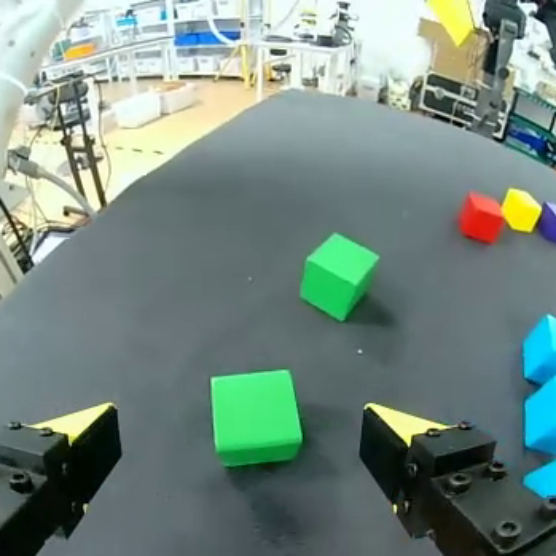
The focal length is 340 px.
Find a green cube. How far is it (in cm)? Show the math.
Position in the image: (258, 429)
Endpoints: (212, 422), (298, 414)
Size in pixels = sqrt((298 - 212)**2 + (422 - 414)**2) = 86 px
Actual size ~ 3.0 cm
Depth = focal length * actual size / size in pixels = 340 * 3.0 / 86 = 11.9 cm
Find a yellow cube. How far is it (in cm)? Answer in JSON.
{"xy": [520, 207], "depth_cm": 24.1}
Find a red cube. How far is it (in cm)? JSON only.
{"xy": [481, 222], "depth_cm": 22.6}
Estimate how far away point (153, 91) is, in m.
2.576
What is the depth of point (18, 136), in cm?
280.5
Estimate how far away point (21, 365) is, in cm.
15.6
